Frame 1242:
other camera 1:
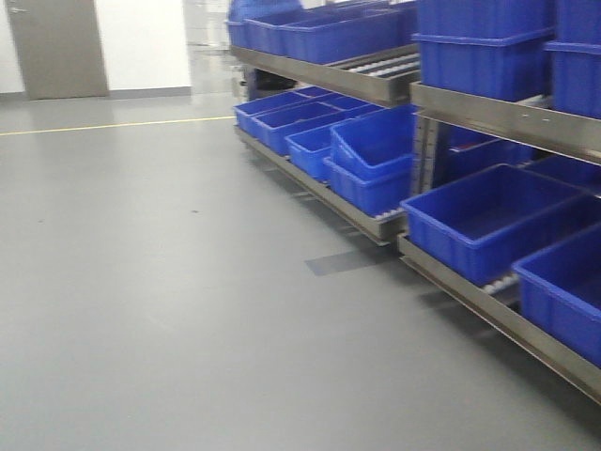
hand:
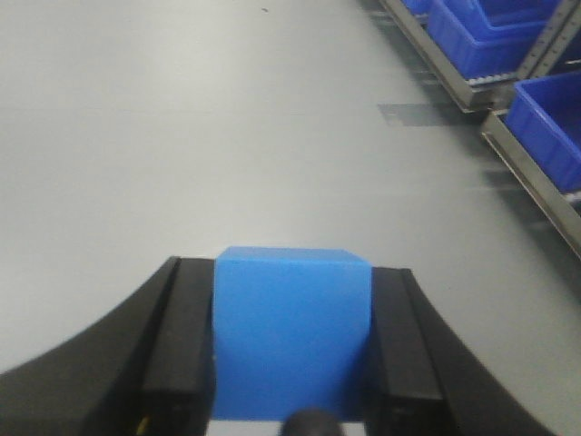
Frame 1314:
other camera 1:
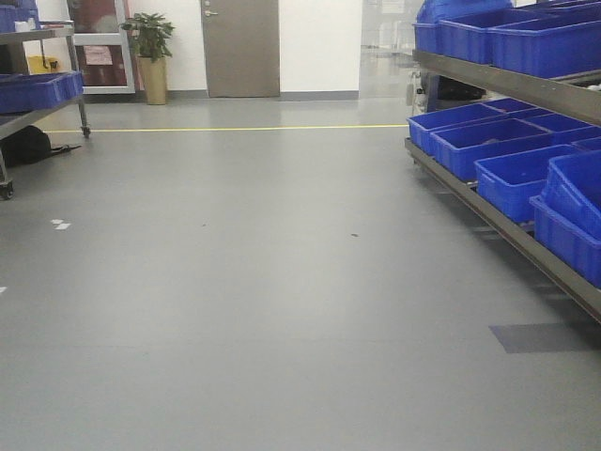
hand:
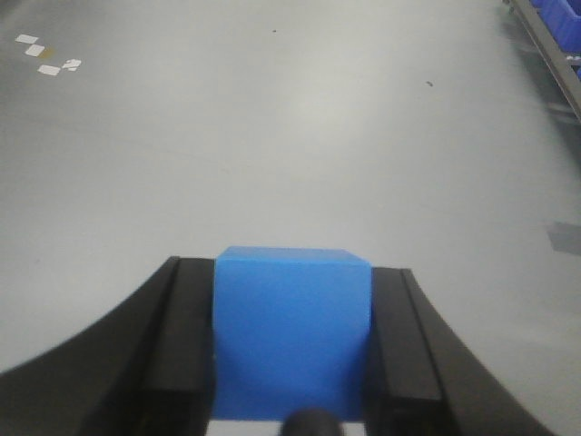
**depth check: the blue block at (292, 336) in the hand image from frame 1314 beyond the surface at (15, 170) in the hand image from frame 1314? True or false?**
false

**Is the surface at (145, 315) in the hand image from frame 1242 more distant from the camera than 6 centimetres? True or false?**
true

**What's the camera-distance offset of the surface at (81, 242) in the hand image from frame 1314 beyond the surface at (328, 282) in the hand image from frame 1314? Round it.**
111 centimetres

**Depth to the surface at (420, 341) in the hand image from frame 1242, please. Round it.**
9 centimetres

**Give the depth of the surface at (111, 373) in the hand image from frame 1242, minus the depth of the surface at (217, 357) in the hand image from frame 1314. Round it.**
-3 centimetres

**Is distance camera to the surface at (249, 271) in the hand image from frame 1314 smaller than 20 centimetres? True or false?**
true

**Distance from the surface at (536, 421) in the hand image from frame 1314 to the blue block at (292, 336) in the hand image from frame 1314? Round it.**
4 centimetres

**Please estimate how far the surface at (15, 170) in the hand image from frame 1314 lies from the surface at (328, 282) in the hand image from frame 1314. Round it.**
149 centimetres

